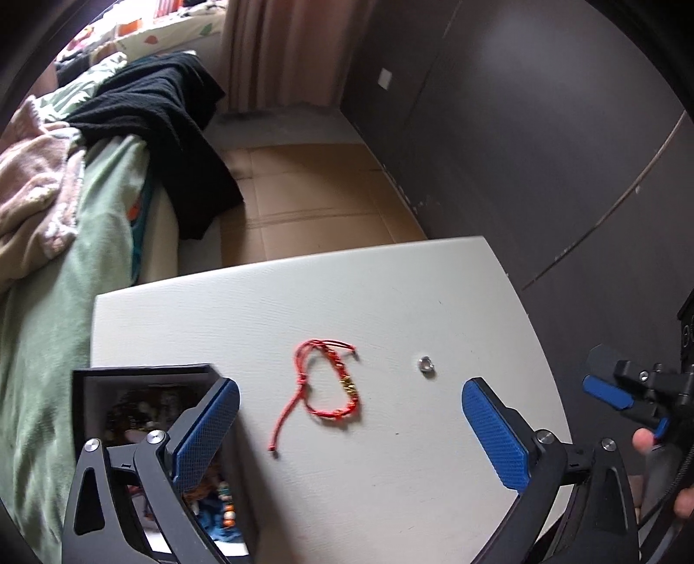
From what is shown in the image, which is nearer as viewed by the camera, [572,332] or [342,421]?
[342,421]

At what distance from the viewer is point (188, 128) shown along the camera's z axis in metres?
0.435

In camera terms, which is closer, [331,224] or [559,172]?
[559,172]

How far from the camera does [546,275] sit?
51.4 centimetres

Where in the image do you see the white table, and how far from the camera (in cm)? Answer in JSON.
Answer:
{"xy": [391, 304], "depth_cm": 23.3}

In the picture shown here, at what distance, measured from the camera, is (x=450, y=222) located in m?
0.797

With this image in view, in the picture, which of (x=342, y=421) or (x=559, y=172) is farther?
(x=559, y=172)

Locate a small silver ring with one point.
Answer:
[426,365]

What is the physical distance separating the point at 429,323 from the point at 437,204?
0.736 metres

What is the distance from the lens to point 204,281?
20.1 centimetres

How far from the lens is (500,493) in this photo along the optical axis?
16.7 centimetres

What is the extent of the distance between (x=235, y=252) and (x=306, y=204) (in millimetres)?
302

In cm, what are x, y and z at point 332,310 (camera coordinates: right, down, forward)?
(-1.3, 0.7, 21.8)

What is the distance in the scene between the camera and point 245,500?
11.9 cm

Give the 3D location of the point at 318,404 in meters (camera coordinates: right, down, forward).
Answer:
(-0.022, 0.074, 0.181)

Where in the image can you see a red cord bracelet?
(323, 386)

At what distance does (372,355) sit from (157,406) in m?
0.162

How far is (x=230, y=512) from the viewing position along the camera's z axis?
0.111 m

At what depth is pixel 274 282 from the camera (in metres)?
0.217

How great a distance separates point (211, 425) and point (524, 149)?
75.0cm

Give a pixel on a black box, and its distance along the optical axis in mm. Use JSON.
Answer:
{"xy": [139, 378], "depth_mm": 115}

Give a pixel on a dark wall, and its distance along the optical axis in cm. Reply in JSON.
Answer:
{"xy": [542, 152], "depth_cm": 42.8}
